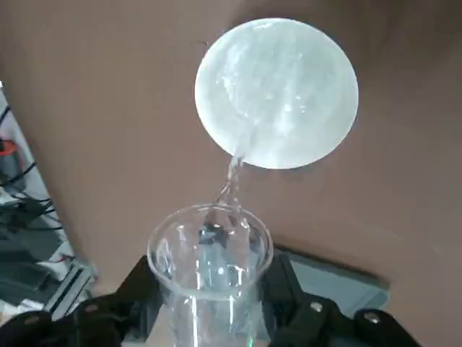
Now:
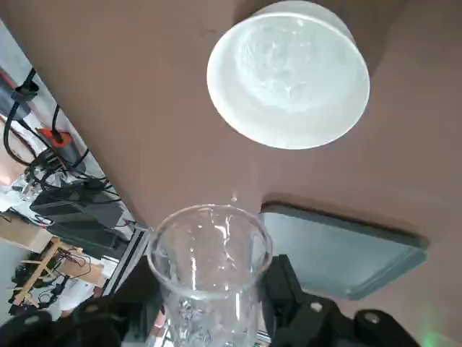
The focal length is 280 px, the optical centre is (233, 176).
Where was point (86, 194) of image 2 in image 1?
[20, 218]
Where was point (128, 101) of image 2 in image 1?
[95, 109]
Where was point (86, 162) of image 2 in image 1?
[29, 178]
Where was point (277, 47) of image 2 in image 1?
[268, 63]
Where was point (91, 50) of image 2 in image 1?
[64, 47]
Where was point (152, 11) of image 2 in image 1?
[143, 14]
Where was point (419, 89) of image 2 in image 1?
[391, 121]
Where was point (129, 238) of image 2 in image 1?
[62, 278]
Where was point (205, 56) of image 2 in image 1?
[192, 68]
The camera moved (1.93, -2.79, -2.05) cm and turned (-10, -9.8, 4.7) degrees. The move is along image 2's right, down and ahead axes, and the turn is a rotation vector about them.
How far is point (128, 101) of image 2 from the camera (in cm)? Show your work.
Same point in image 1: (95, 109)
Lens distortion: small
With the camera's turn undone = (95, 109) rotated by (10, 9.8, -4.7) degrees = (138, 71)
Disparity in y = 71 - 101 = -30 px
Pixels from centre = 71 - 176 = -105 px
Depth = (focal length * move down - pixels from centre * move ahead) / disparity = (280 * (-2.79) - (-105) * (-2.05)) / (-30) = (-781.2 - 215.25) / (-30) = -996.45 / (-30) = 33.2 cm
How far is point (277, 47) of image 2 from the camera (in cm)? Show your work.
Same point in image 1: (268, 63)
Lens distortion: small
With the camera's turn undone = (268, 63) rotated by (10, 9.8, -4.7) degrees = (311, -10)
Disparity in y = -10 - 47 = -57 px
Pixels from centre = -10 - 176 = -186 px
Depth = (focal length * move down - pixels from centre * move ahead) / disparity = (280 * (-2.79) - (-186) * (-2.05)) / (-57) = (-781.2 - 381.3) / (-57) = -1162.5 / (-57) = 20.4 cm
